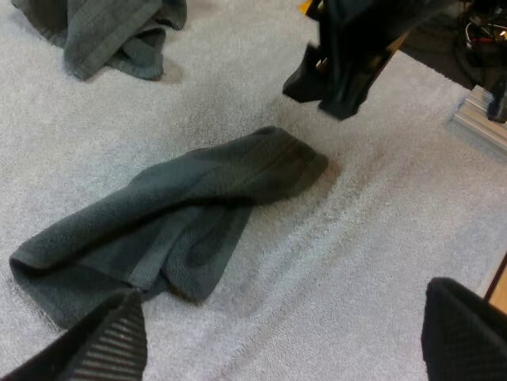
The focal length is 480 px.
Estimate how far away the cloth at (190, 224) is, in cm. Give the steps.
Physical span ~ 29.7 cm
Edges: (46, 311), (314, 151)
Span in the image = sqrt((314 - 46)**2 + (311 - 151)**2) = 312 px
Depth = focal length * physical span / span in the image = 480 * 29.7 / 312 = 45.7 cm
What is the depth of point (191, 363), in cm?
37.1
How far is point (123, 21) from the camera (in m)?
0.554
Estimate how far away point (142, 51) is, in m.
0.541
